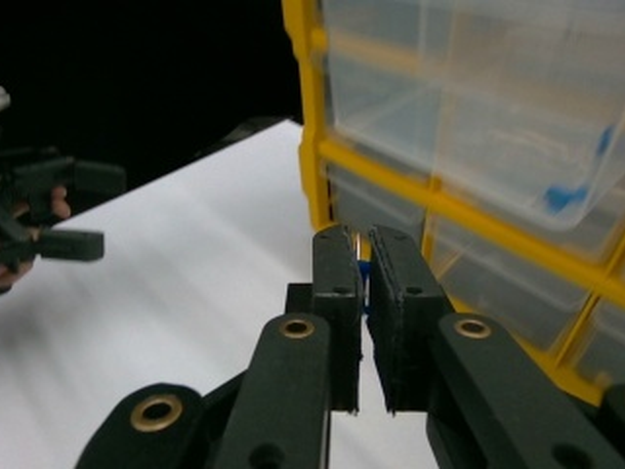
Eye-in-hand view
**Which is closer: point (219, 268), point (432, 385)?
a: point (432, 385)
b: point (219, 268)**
a: point (432, 385)

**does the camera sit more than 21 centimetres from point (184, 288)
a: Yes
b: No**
a: Yes

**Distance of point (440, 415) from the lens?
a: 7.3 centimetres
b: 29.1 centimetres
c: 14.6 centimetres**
a: 7.3 centimetres

